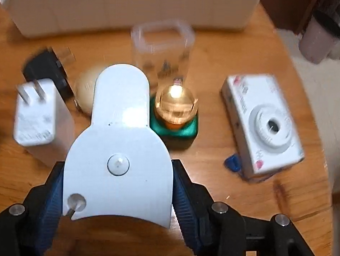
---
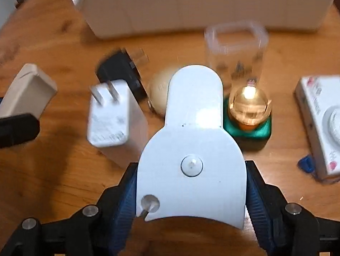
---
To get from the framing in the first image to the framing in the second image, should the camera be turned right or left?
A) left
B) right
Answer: A
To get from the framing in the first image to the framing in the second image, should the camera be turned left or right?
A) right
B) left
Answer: B
